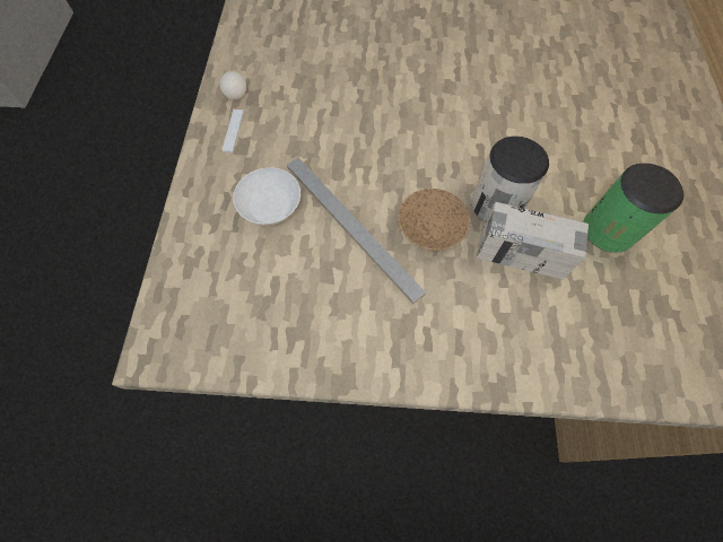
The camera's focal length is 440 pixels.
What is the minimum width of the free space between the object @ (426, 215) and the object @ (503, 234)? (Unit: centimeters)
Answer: 2.0 centimetres
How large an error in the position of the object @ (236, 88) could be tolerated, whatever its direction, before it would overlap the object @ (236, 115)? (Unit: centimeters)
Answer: 1.7 centimetres
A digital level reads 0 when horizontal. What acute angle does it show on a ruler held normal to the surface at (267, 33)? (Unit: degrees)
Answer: 90 deg
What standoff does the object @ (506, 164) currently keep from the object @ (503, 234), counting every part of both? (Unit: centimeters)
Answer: 0.7 centimetres
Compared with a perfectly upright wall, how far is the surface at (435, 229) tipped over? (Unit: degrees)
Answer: 90 deg
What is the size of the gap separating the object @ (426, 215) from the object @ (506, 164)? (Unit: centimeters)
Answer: 1.8 centimetres
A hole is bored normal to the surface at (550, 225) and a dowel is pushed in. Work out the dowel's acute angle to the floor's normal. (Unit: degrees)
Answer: 0 deg
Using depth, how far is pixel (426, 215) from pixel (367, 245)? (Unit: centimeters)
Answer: 10.1 centimetres
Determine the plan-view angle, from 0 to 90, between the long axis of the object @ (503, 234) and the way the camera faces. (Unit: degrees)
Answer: 74 deg
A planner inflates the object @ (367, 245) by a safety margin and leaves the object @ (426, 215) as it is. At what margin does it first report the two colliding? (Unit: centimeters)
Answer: 3.3 centimetres
